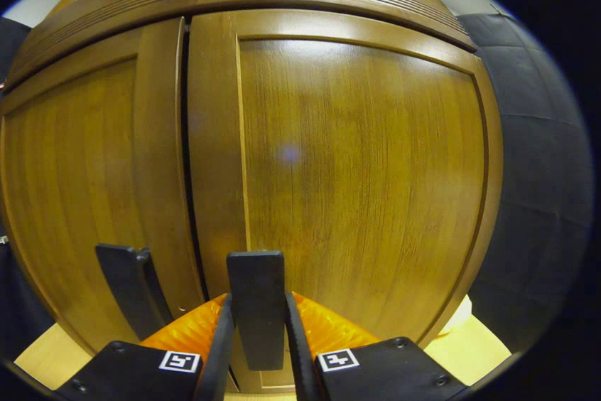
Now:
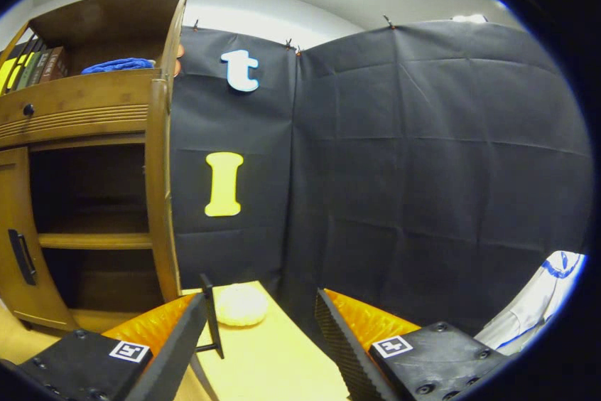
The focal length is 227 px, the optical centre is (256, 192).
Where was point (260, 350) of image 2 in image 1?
hidden
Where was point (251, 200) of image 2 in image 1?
hidden
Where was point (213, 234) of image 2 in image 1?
hidden
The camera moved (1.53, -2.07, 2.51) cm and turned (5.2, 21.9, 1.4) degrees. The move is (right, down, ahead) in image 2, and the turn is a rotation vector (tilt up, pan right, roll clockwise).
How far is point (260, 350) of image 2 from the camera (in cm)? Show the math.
Same point in image 1: hidden, so can't triangulate
Estimated depth ≈ 46.0 cm
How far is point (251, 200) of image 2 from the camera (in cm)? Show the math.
Same point in image 1: hidden, so can't triangulate
Estimated depth ≈ 106.1 cm
